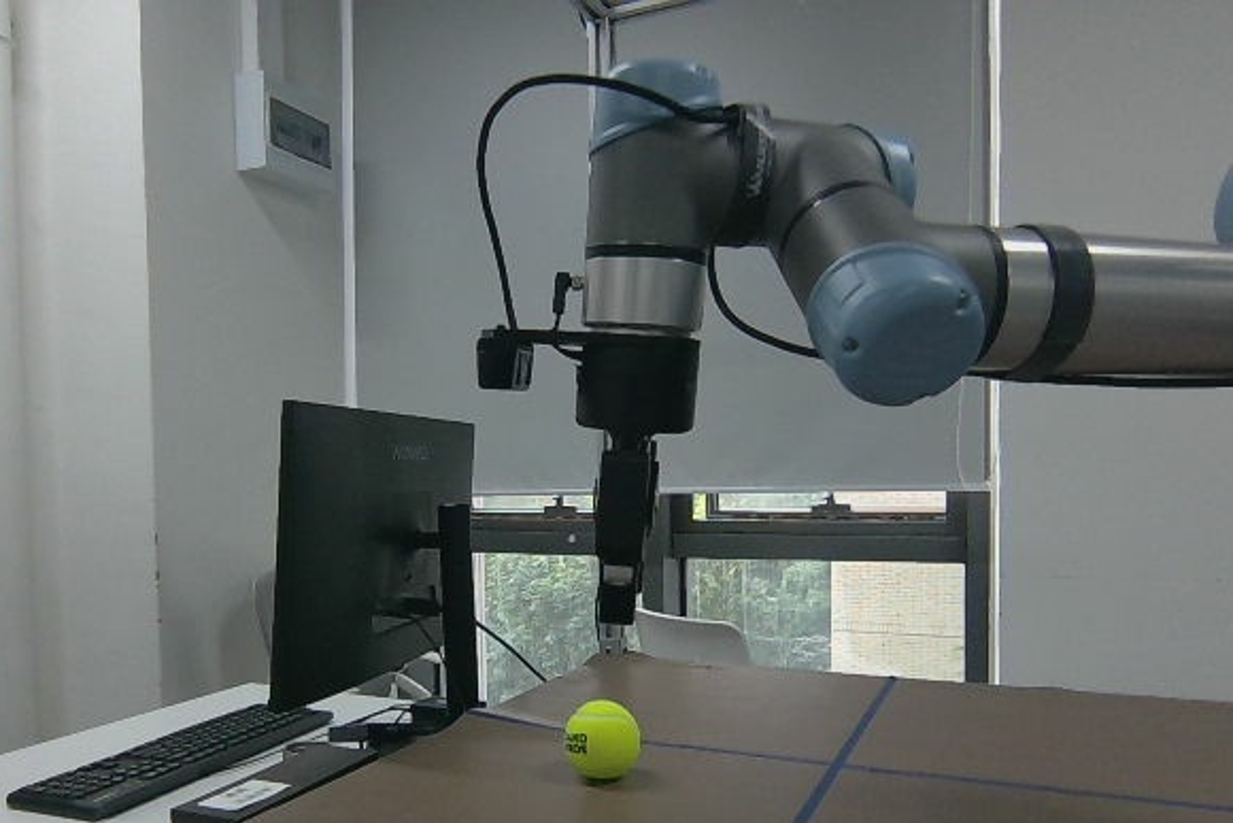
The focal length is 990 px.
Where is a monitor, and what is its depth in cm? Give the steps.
Pixel: (375, 483)
Edges: (373, 678), (384, 412)
Size in the image = √((384 - 373)² + (678 - 412)²) = 266 px
Real size ≈ 31.5 cm
Distance from the camera = focal length × real size / size in the image = 990 × 31.5 / 266 = 117.2 cm
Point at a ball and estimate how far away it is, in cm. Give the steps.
Pixel: (602, 732)
Edges: (602, 700), (602, 779)
Size in the image = 779 - 700 = 79 px
Real size ≈ 6.9 cm
Distance from the camera = focal length × real size / size in the image = 990 × 6.9 / 79 = 86.5 cm
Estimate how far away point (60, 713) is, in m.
2.386
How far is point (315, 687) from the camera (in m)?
1.048
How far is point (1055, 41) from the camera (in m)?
2.184
